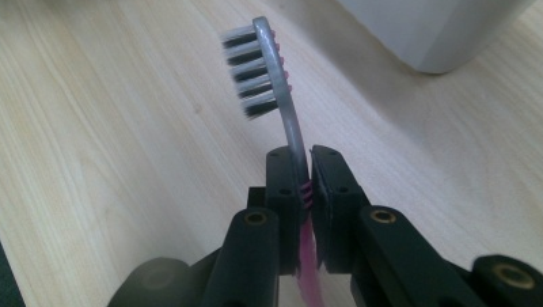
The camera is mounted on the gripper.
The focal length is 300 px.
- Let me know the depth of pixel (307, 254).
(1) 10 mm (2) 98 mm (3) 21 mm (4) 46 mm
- 2
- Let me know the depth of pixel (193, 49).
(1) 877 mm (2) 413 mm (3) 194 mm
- 3
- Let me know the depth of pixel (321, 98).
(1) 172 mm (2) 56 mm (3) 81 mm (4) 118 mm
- 1
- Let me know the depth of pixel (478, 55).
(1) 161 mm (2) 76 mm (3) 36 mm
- 1
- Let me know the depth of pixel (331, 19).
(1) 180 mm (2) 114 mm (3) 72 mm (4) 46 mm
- 1
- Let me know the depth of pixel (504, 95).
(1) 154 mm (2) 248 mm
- 1
